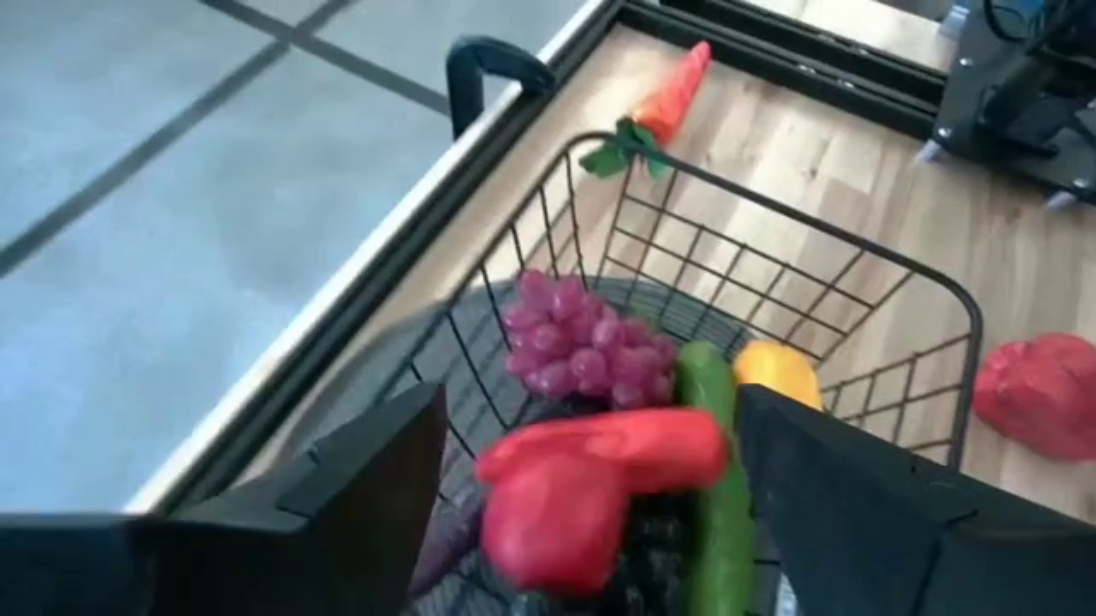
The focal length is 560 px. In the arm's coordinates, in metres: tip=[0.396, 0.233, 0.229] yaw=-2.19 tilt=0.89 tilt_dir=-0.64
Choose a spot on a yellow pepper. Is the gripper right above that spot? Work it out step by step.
Yellow pepper: at (771, 365)
Spot straight below the gripper: (572, 525)
Offset right in the picture ≈ 0.122 m
Offset up in the picture ≈ 0.101 m
Picture right, in the arm's axes = (cos(yaw), sin(yaw)) = (cos(-2.19), sin(-2.19)) = (-0.580, -0.814)
Picture up, in the arm's axes = (-sin(yaw), cos(yaw)) = (0.814, -0.580)
Move = offset right × picture right + offset up × picture up = 0.122 × (-0.580, -0.814) + 0.101 × (0.814, -0.580) = (0.011, -0.158) m
New position = tip + move = (0.396, 0.233) + (0.011, -0.158) = (0.407, 0.075) m
Length of the move = √(0.011² + (-0.158)²) = 0.158 m
Lined up (within 0.02 m)? 0.158 ≥ 0.02, so no
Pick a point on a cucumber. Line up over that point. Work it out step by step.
Cucumber: at (721, 567)
Spot straight below the gripper: (572, 525)
Offset right in the picture ≈ 0.079 m
Offset up in the picture ≈ -0.006 m
Picture right, in the arm's axes = (cos(yaw), sin(yaw)) = (cos(-2.19), sin(-2.19)) = (-0.580, -0.814)
Picture up, in the arm's axes = (-sin(yaw), cos(yaw)) = (0.814, -0.580)
Move = offset right × picture right + offset up × picture up = 0.079 × (-0.580, -0.814) + (-0.006) × (0.814, -0.580) = (-0.051, -0.061) m
New position = tip + move = (0.396, 0.233) + (-0.051, -0.061) = (0.345, 0.172) m
Length of the move = √((-0.051)² + (-0.061)²) = 0.080 m
Lined up before the move (within 0.02 m)? 0.080 ≥ 0.02, so no
